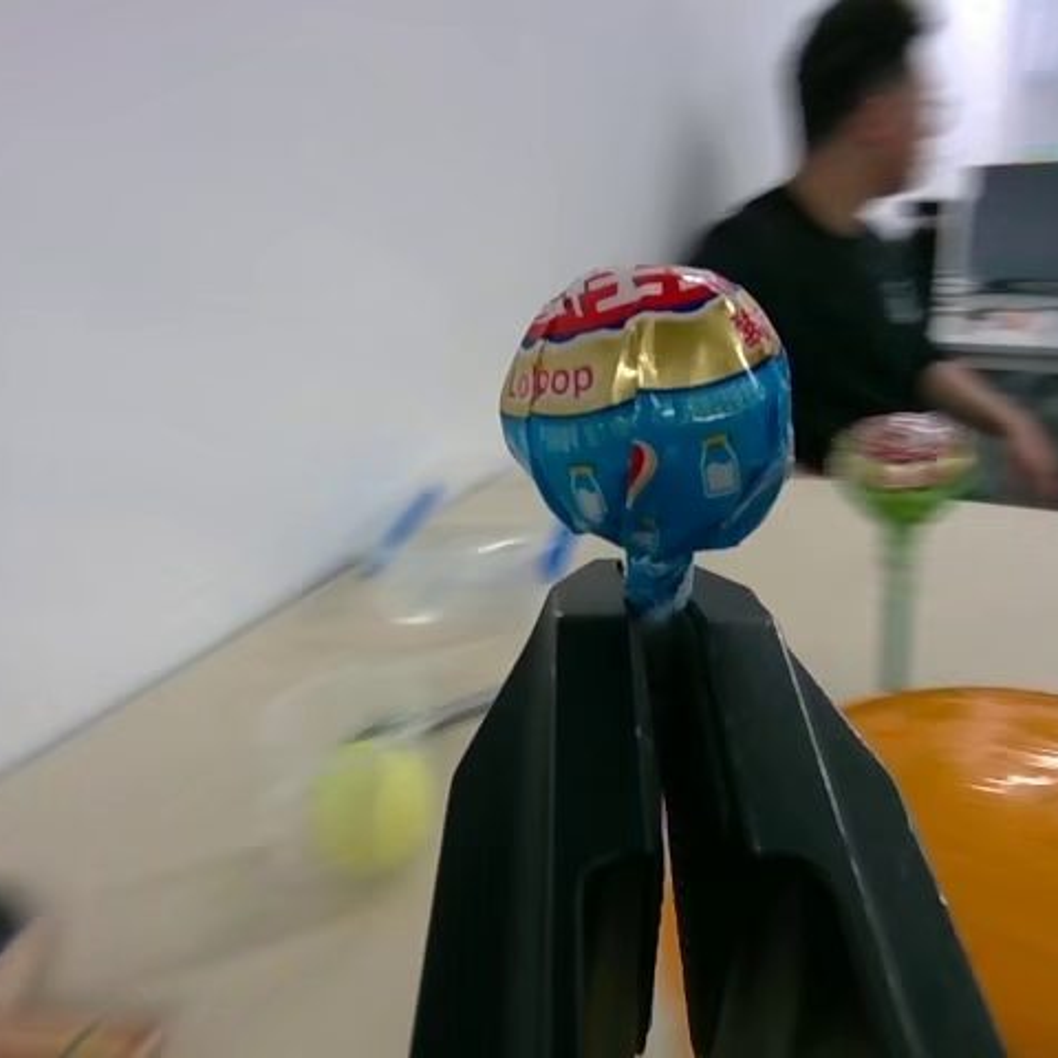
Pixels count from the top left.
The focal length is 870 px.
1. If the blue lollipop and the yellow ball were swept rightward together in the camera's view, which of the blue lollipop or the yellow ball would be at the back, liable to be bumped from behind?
the yellow ball
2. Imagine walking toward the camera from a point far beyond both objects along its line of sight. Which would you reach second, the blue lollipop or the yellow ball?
the blue lollipop
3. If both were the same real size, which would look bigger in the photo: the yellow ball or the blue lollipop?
the blue lollipop
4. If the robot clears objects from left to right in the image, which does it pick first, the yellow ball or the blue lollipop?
the yellow ball
